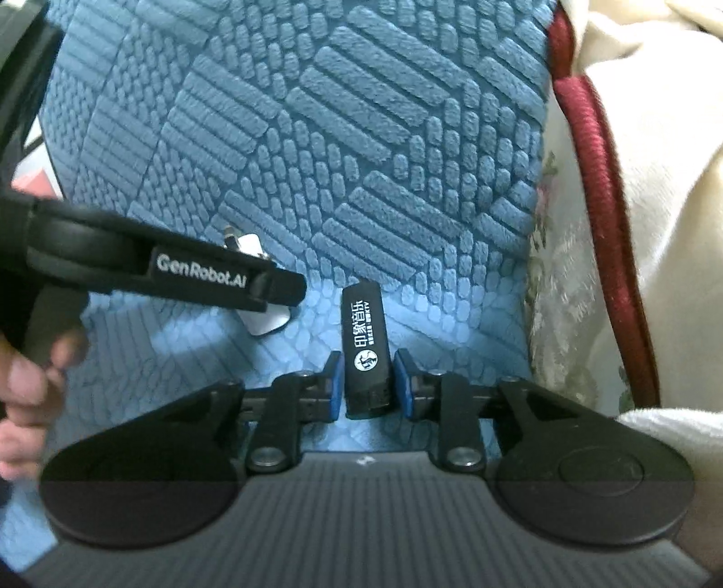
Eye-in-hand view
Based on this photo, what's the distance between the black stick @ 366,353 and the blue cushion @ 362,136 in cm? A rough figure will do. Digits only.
10
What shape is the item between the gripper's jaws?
A long, thin rectangular block
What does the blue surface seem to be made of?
Quilted or textured fabric
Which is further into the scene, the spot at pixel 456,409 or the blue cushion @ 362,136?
blue cushion @ 362,136
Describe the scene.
A gripper with blue-tipped jaws is closed around a small black object with white printing, over a textured blue fabric surface. A small white item lies behind a black arm labelled GenRobot.AI, and part of a hand shows at the left. Cream fabric with dark red trim is bunched up on the right.
